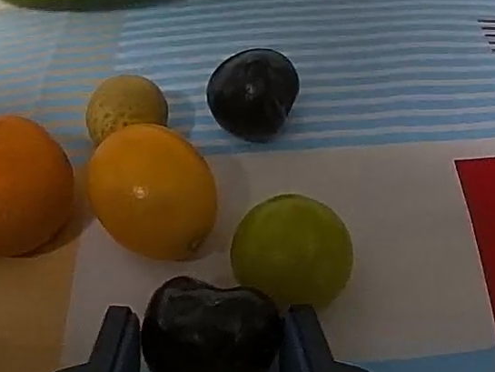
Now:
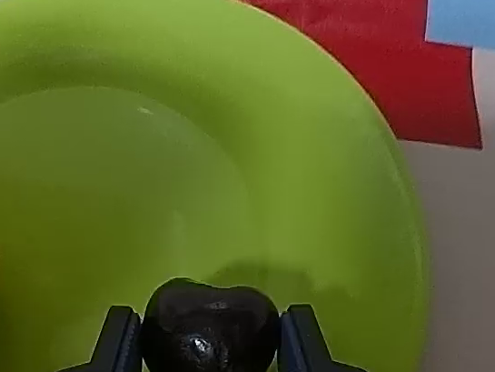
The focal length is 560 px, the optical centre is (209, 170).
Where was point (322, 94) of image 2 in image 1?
out of view
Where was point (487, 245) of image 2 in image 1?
out of view
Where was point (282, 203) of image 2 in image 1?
out of view
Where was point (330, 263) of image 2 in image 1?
out of view
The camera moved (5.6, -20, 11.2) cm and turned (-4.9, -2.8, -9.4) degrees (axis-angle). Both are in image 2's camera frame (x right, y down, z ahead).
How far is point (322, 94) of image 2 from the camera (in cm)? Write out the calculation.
Match in image 1: out of view, so can't triangulate
Estimated depth ~ 16.9 cm
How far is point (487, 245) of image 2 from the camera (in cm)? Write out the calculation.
Match in image 1: out of view, so can't triangulate
Estimated depth ~ 15.5 cm
